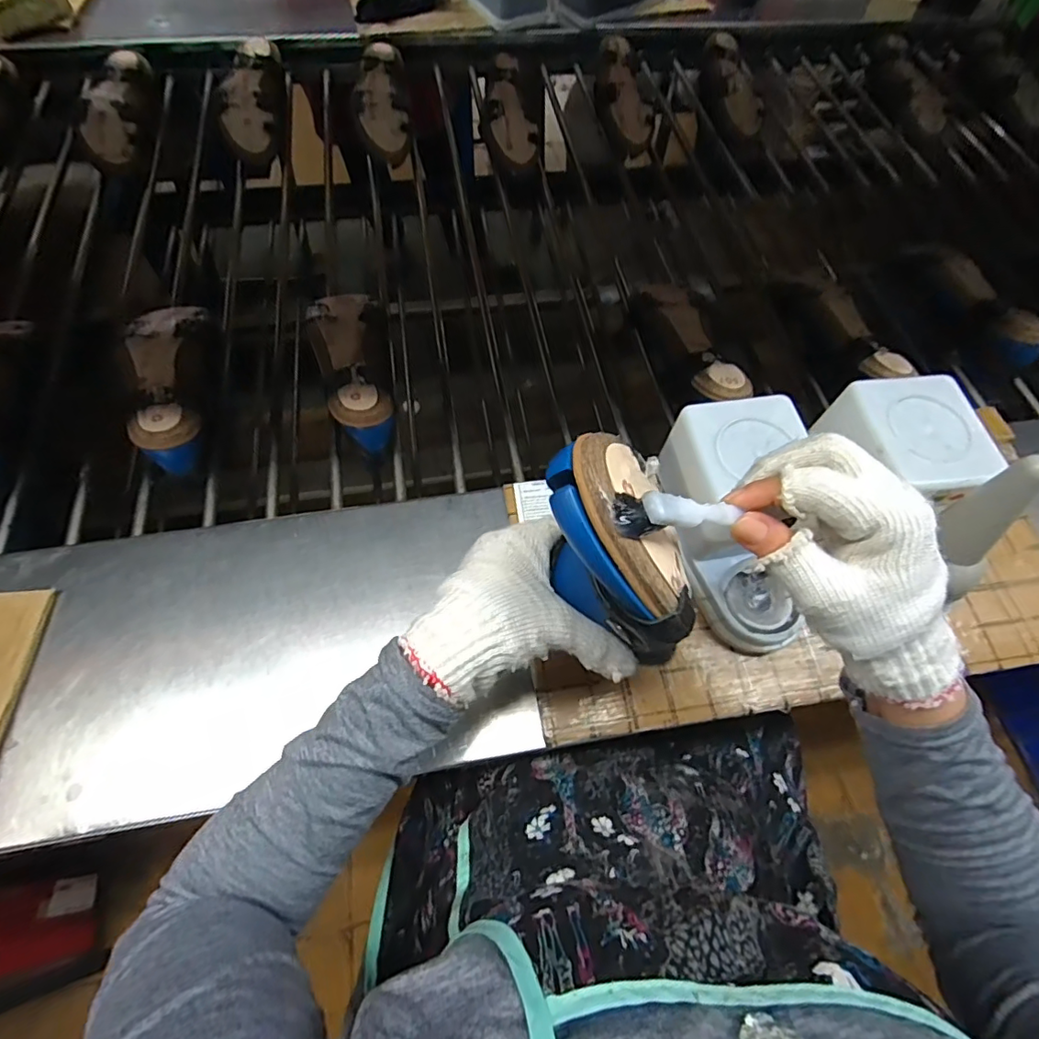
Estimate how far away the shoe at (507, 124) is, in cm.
86.3
